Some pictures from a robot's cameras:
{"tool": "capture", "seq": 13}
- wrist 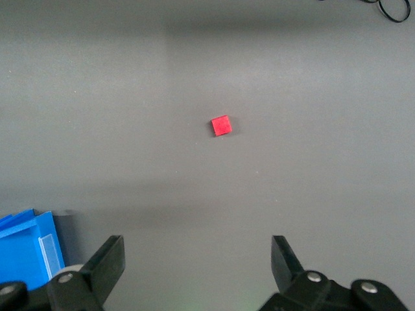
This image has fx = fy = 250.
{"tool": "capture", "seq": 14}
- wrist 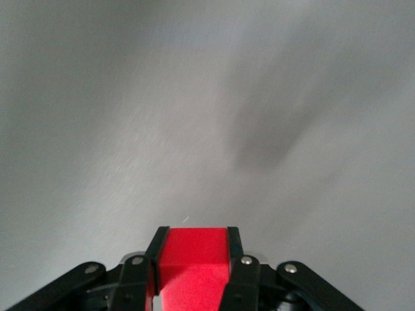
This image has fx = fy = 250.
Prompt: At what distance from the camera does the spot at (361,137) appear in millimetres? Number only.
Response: 221

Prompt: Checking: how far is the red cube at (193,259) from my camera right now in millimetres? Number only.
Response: 125

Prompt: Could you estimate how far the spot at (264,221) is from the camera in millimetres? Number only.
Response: 257

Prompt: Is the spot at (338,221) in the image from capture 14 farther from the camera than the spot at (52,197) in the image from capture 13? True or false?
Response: False.

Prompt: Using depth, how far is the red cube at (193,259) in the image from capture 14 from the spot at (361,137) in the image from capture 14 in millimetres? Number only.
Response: 185

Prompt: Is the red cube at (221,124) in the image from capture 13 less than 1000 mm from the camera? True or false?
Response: True.

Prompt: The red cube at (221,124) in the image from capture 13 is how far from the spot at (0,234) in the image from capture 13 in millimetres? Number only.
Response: 519

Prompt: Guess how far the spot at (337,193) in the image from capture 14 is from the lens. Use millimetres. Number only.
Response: 241

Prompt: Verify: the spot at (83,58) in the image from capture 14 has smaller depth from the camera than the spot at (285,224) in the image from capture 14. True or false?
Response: True.

